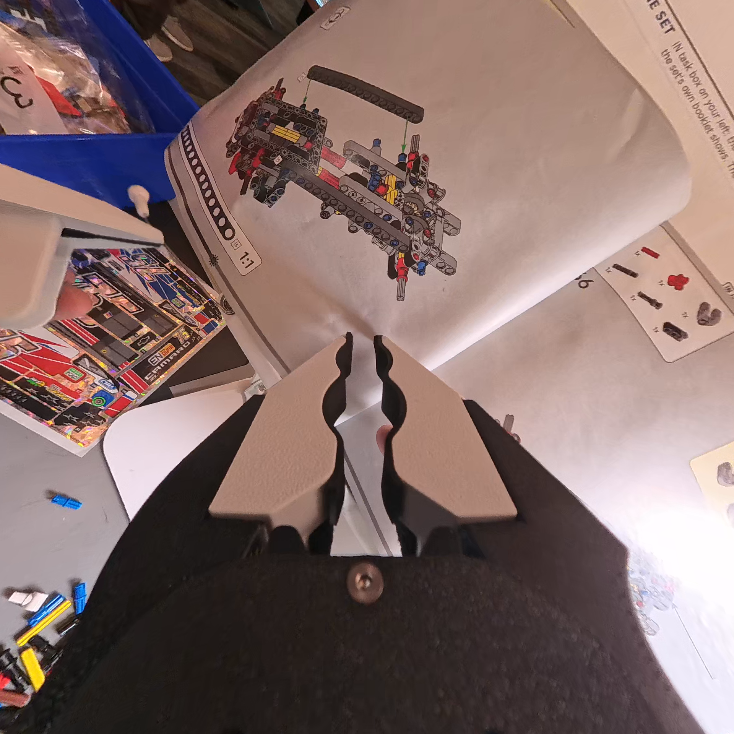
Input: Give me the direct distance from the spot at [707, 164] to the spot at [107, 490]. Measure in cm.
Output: About 39.6cm
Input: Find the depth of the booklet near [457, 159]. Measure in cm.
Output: About 13.6cm
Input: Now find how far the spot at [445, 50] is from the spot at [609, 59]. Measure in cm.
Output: About 6.6cm
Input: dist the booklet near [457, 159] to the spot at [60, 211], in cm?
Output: About 16.7cm
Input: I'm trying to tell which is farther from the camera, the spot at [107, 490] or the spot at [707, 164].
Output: The spot at [107, 490]
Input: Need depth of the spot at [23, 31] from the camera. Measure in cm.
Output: About 23.7cm
